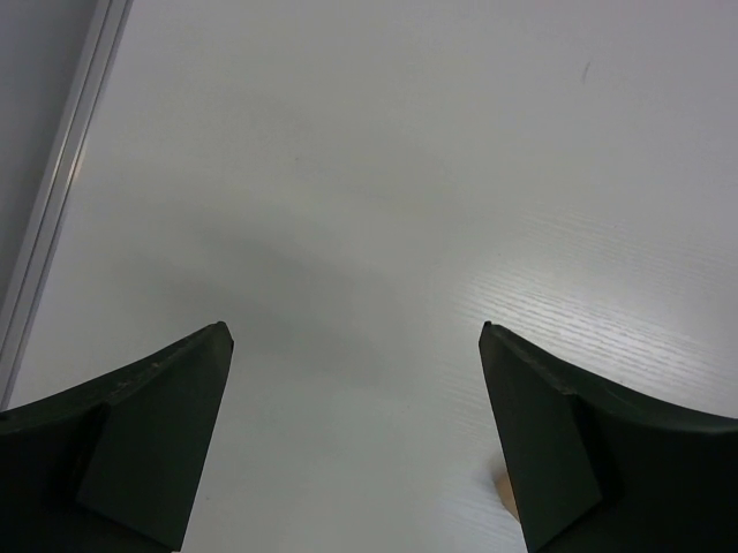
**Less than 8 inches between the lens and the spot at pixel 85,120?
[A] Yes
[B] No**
[B] No

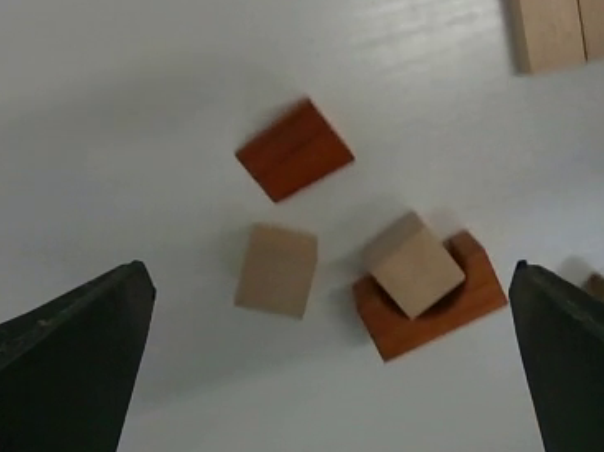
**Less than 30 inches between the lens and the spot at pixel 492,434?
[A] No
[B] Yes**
[B] Yes

